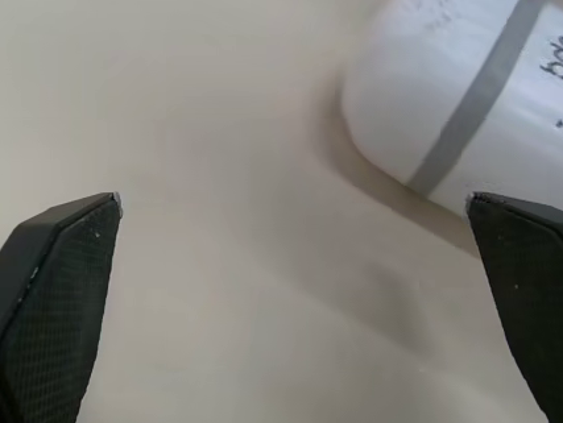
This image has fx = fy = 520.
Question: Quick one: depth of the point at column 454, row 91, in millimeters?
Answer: 131 millimeters

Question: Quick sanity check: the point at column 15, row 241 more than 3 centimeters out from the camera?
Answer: yes

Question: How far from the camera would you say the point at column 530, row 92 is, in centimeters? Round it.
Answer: 13 centimeters

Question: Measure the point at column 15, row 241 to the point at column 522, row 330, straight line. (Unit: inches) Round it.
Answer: 3 inches

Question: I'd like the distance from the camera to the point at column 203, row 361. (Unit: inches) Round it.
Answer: 4 inches

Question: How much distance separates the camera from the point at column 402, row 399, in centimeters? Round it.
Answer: 11 centimeters

